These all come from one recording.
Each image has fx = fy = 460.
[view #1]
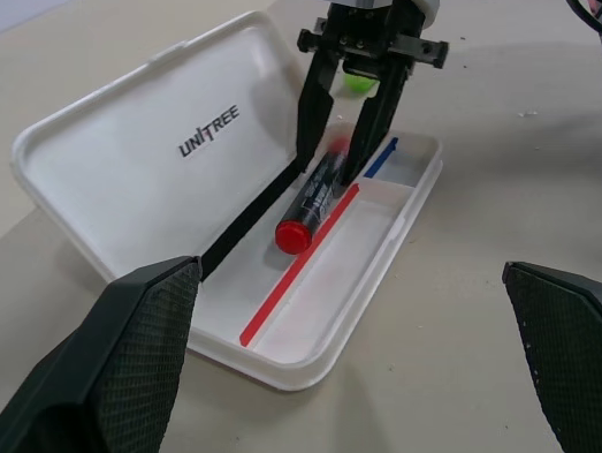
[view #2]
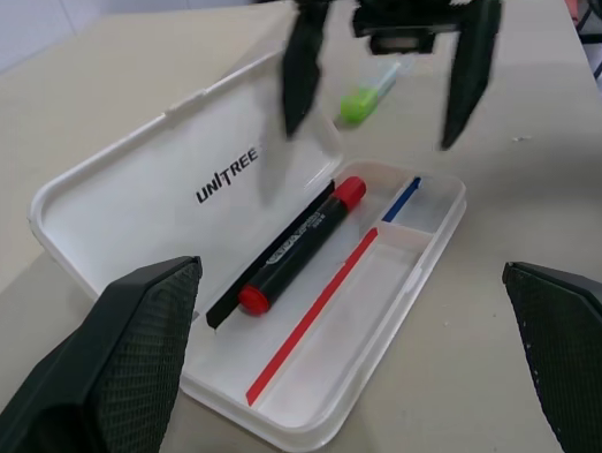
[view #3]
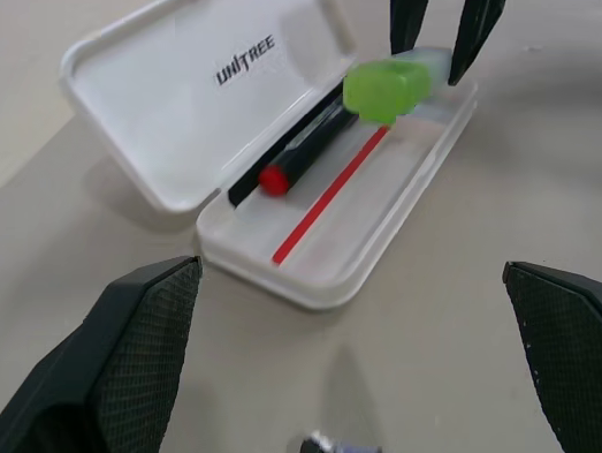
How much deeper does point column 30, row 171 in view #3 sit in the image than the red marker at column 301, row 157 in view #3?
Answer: approx. 6 cm
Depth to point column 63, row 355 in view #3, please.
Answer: approx. 6 cm
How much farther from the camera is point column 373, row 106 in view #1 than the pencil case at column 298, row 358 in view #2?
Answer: 5 cm
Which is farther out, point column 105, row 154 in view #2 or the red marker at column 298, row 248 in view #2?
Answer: the red marker at column 298, row 248 in view #2
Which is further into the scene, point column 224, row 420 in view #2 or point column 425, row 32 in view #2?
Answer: point column 425, row 32 in view #2
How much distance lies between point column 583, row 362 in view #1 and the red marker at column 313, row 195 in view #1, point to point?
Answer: approx. 21 cm
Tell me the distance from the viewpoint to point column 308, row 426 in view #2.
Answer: approx. 18 cm
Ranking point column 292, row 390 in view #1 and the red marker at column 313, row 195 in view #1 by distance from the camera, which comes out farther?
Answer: the red marker at column 313, row 195 in view #1
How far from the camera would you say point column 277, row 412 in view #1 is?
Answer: approx. 19 cm
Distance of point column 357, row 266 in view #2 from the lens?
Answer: approx. 26 cm
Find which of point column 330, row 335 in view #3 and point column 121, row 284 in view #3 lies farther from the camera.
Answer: point column 330, row 335 in view #3
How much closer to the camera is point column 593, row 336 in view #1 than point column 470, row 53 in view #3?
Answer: 15 cm
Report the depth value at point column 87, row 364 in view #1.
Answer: approx. 6 cm
